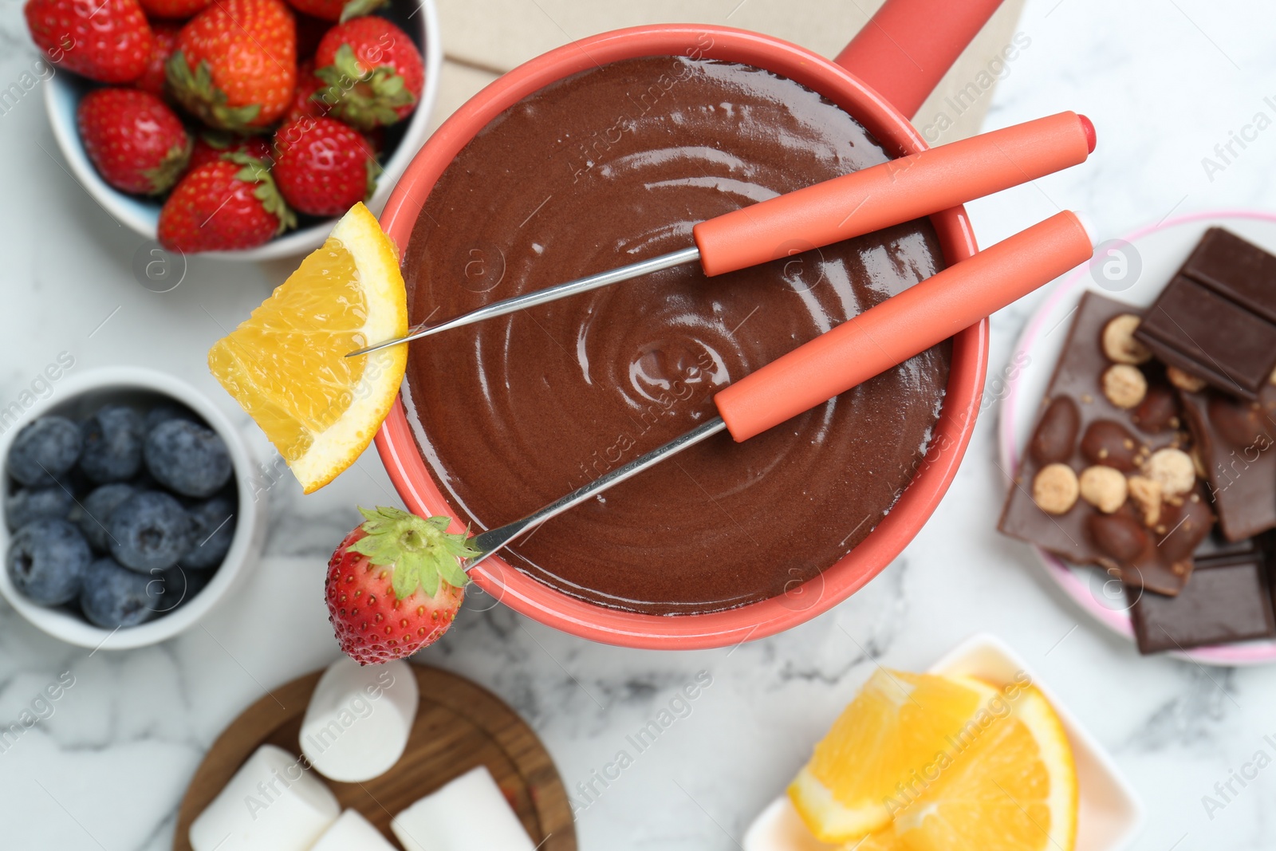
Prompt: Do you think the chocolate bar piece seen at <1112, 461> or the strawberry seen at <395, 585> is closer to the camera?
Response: strawberry

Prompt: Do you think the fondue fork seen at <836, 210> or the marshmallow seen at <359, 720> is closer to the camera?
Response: fondue fork

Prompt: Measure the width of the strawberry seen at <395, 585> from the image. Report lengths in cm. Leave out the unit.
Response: 3.5

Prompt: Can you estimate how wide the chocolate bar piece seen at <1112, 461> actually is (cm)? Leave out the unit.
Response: 5.3

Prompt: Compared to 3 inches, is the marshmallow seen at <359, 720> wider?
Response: No

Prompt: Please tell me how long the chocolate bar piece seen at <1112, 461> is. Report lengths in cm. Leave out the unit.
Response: 8.5

